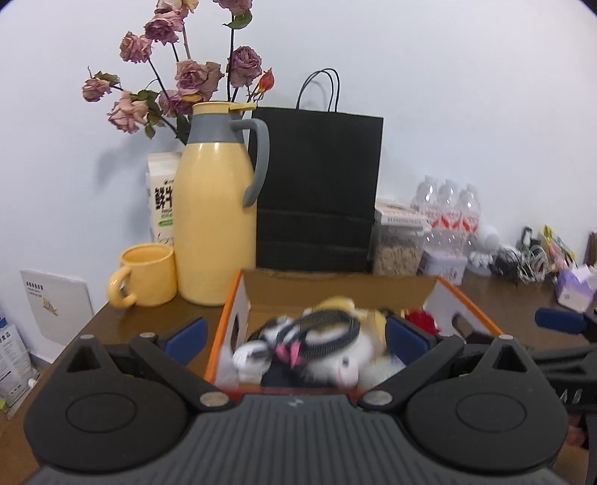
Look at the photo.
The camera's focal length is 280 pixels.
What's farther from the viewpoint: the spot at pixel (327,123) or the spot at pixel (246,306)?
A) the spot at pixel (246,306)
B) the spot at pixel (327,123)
B
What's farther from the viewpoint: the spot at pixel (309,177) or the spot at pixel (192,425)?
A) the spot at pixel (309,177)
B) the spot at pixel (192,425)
A
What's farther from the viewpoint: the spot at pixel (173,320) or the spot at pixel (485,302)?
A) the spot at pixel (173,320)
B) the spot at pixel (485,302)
B
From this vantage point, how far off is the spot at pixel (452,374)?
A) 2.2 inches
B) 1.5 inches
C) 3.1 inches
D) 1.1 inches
C
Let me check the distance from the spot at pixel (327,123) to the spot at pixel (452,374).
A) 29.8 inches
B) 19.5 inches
B
